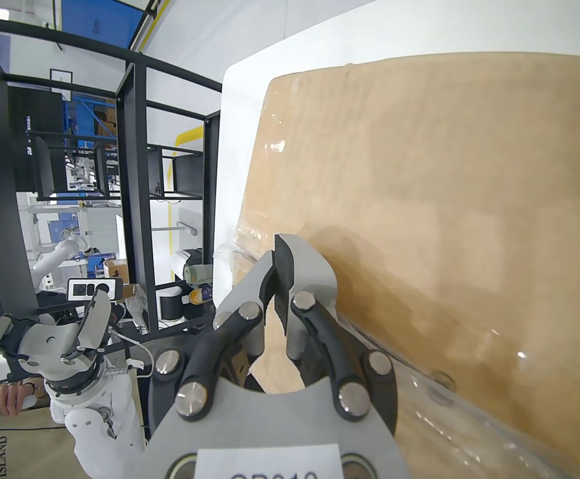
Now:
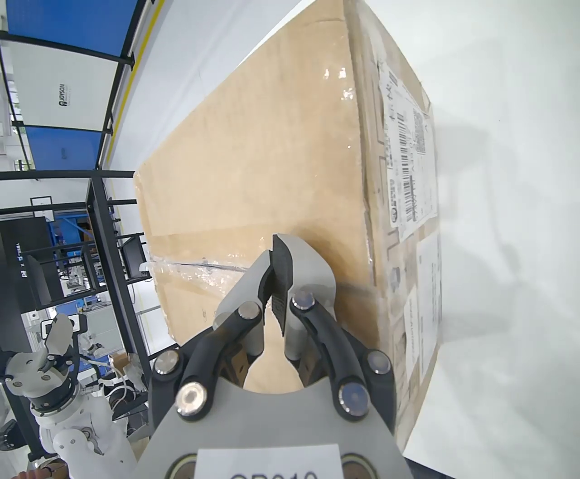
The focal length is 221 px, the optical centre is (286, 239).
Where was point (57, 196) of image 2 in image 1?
[79, 74]
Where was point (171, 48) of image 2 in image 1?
out of view
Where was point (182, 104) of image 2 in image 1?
[250, 4]
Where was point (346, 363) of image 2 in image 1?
on the gripper
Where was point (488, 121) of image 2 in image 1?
out of view
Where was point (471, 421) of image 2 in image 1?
out of view
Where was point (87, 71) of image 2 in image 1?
out of view
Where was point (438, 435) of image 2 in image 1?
out of view
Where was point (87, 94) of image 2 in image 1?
out of view
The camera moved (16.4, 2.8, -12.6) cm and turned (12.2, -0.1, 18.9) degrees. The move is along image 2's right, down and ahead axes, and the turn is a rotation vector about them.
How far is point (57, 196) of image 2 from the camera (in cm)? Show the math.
In image 1: (79, 74)
Lens distortion: too large to triangulate
Depth by eye ≈ 278.5 cm
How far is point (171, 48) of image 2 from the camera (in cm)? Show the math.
In image 1: out of view, so can't triangulate
Depth by eye ≈ 157.3 cm
